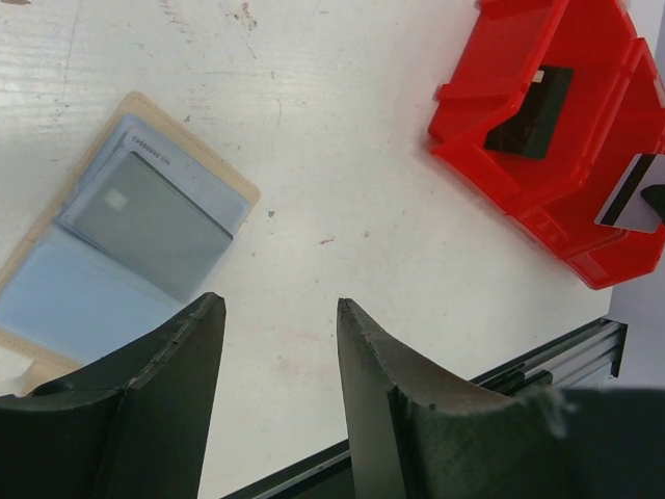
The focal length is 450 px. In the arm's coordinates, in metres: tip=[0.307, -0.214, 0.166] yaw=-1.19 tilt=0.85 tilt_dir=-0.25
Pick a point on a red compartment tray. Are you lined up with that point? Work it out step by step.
Red compartment tray: pixel (603, 59)
Going straight down, the gripper lands at: (152, 235)
Offset right in the image ≈ 0.388 m
Offset up in the image ≈ 0.129 m
Image right, in the arm's axes = (cos(yaw), sin(yaw)) = (cos(-1.19), sin(-1.19)) = (0.372, -0.928)
Image up, in the arm's axes = (-sin(yaw), cos(yaw)) = (0.928, 0.372)
Move = offset right × image right + offset up × image up = 0.388 × (0.372, -0.928) + 0.129 × (0.928, 0.372) = (0.264, -0.312) m
Goal = tip + move = (0.307, -0.214) + (0.264, -0.312) = (0.571, -0.526) m
Length of the move = √(0.264² + (-0.312)²) = 0.409 m
Lined up (within 0.02 m)? 0.409 ≥ 0.02, so no
